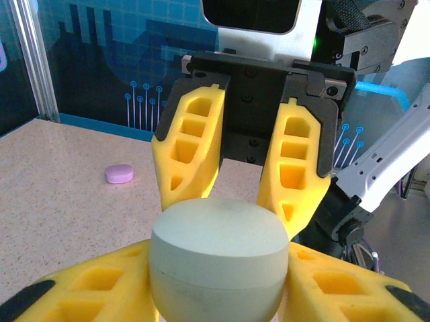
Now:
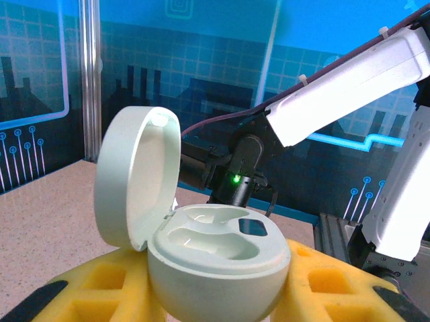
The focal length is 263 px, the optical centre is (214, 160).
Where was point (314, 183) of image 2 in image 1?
hidden
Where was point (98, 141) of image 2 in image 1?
[50, 94]
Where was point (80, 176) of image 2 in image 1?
[36, 137]
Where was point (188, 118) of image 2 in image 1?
[148, 66]
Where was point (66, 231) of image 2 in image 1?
[30, 200]
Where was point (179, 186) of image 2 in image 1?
[146, 140]
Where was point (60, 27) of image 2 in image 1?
out of view
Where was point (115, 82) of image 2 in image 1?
[57, 25]
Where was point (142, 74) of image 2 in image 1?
[89, 14]
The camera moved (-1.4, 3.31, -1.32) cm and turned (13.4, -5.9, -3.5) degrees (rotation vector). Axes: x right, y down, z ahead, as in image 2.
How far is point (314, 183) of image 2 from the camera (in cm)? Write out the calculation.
Match in image 1: hidden, so can't triangulate
Depth by eye ≈ 69.2 cm
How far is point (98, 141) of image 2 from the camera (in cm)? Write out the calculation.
Match in image 1: (50, 94)
Lens distortion: small
Corrected for the turn = (50, 94) rotated by (-13.4, 5.9, 3.5) degrees = (92, 150)
Disparity in y = 150 − 141 = 9 px, too small to triangulate
Depth by eye ≈ 84.5 cm
